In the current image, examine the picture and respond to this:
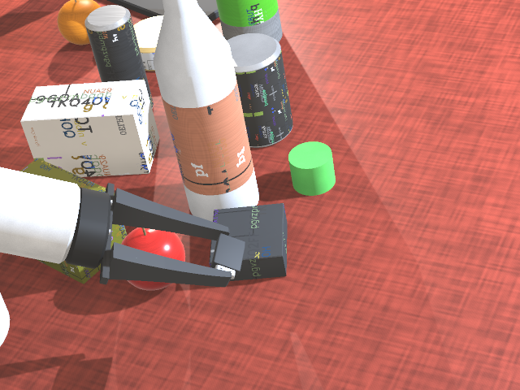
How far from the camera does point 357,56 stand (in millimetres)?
1361

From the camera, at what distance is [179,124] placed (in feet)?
3.553

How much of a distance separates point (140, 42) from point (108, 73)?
12.8cm

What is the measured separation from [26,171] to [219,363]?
1.021 feet

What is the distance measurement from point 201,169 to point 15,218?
0.274 meters

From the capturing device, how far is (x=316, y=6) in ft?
4.810

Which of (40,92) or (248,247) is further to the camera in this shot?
(40,92)

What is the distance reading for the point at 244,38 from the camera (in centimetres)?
122.2

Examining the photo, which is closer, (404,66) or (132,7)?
(404,66)

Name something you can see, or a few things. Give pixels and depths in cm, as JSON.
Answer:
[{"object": "can", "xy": [115, 45], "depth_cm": 125.5}, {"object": "box", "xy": [258, 238], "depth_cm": 108.8}]

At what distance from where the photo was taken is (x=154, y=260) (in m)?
0.916

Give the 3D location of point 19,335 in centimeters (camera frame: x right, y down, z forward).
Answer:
(-23.4, 13.7, 107.4)

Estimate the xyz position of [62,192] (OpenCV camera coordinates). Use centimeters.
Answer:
(-16.0, -0.2, 89.7)

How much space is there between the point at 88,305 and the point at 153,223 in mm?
173

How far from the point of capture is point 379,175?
3.866ft

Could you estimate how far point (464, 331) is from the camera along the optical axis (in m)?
0.993

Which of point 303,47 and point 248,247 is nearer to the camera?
point 248,247

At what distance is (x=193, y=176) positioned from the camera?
3.684 feet
